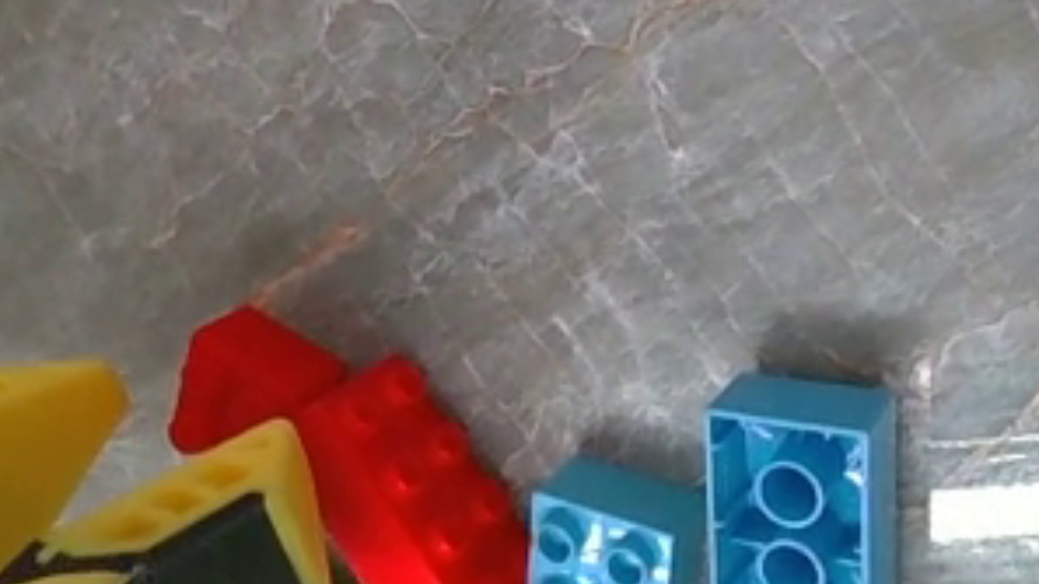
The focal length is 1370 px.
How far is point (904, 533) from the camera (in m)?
0.267
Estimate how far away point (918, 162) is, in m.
0.251
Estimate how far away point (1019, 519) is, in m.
0.256
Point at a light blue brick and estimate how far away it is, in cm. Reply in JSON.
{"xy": [802, 452], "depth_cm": 25.2}
